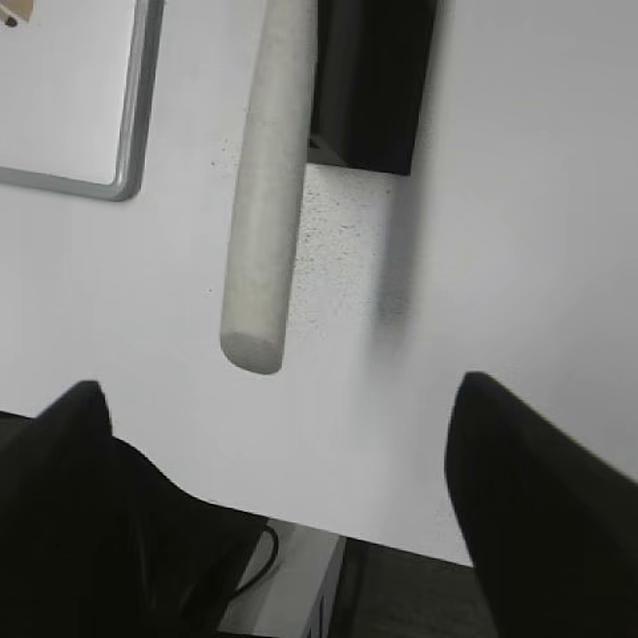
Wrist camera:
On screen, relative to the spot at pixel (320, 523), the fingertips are higher.
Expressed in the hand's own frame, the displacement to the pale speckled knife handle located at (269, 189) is 2 millimetres left, 25 millimetres up and 78 millimetres forward.
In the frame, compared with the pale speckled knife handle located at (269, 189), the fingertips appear lower.
